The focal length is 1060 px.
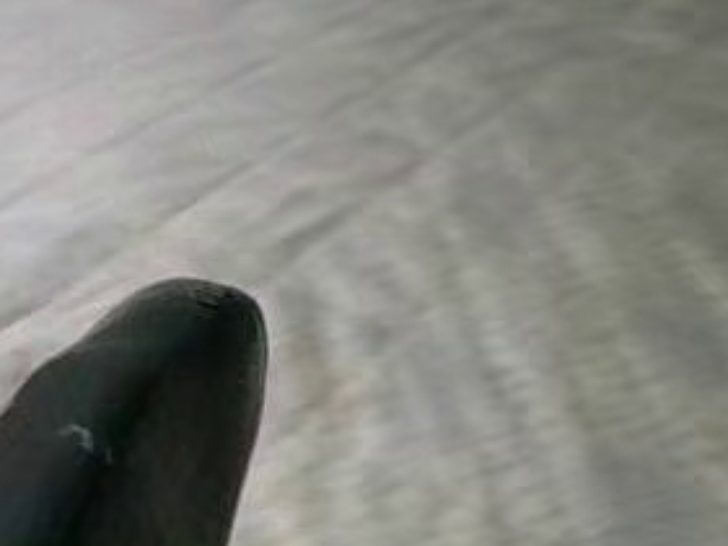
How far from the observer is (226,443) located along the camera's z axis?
98mm

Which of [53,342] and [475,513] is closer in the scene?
[475,513]

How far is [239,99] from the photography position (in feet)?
2.740

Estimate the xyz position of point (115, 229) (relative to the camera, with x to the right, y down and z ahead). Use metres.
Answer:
(-0.155, -0.028, 0.704)

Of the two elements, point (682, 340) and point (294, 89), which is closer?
point (682, 340)

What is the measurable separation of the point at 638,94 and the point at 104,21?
45.7 cm

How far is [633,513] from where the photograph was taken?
1.631 ft

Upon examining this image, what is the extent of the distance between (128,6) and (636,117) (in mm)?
458

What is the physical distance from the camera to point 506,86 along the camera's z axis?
33.35 inches

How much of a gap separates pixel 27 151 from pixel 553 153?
0.371 metres

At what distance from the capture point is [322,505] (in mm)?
514

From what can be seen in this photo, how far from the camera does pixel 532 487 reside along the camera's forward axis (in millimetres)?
514

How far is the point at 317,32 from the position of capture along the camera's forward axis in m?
0.924

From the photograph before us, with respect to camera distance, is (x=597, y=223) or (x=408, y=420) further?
(x=597, y=223)

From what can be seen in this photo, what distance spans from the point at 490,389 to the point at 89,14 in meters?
0.567

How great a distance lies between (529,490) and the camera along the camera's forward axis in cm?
51.3

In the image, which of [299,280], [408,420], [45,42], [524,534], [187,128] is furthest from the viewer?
[45,42]

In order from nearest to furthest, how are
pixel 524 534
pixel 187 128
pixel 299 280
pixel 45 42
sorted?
pixel 524 534
pixel 299 280
pixel 187 128
pixel 45 42

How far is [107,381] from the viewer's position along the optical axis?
0.079 metres

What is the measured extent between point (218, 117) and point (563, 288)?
0.313 meters

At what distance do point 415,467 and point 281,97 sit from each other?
39.7cm

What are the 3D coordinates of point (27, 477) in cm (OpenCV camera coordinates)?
(-2.0, 1.3, 6.9)

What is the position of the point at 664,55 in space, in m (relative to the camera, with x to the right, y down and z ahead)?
(0.260, -0.190, 0.890)
